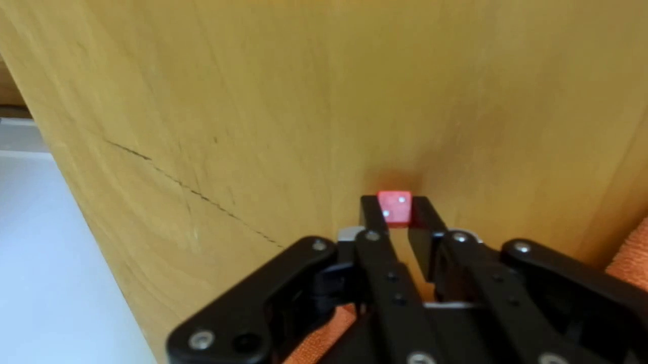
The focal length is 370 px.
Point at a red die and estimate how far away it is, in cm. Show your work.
Position in the image: (395, 208)
Endpoints: (394, 190), (394, 228)
Apparent span = 228 - 190 = 38 px
Physical span ≈ 1.7 cm
Depth = focal length · physical span / apparent span = 370 · 1.7 / 38 = 16.6 cm
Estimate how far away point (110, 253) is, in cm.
22.9
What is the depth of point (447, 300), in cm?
12.0
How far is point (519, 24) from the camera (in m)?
0.134
